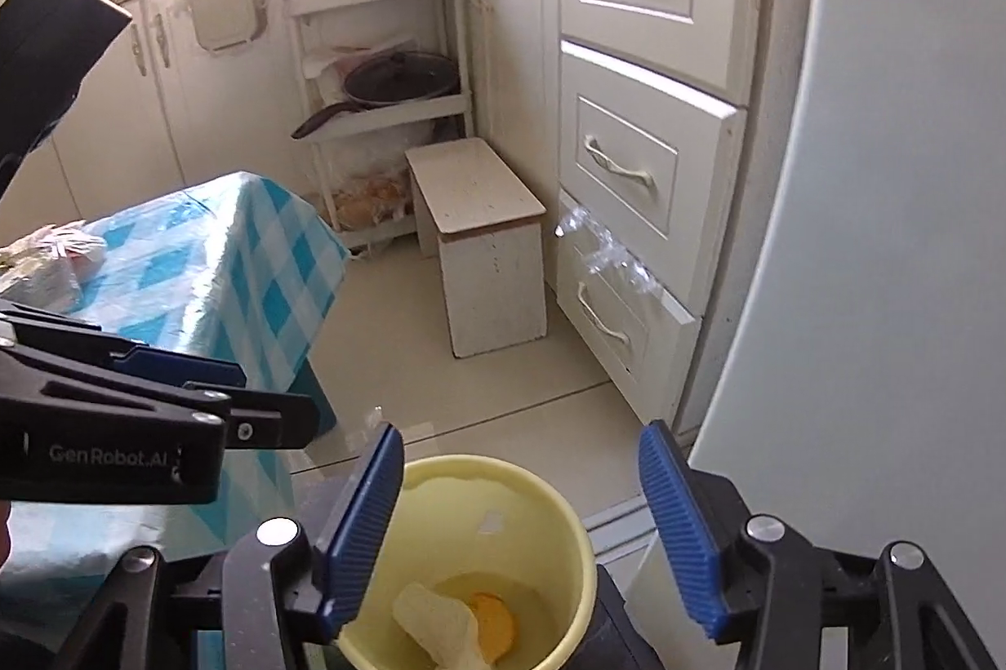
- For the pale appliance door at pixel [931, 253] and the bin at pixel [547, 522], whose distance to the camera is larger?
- the bin
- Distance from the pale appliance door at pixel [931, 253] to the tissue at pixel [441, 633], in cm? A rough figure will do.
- 53 cm
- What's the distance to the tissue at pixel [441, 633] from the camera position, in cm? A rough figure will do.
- 44 cm
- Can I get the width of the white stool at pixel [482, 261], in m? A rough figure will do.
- 0.17 m
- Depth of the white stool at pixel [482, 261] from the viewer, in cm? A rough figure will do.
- 80 cm
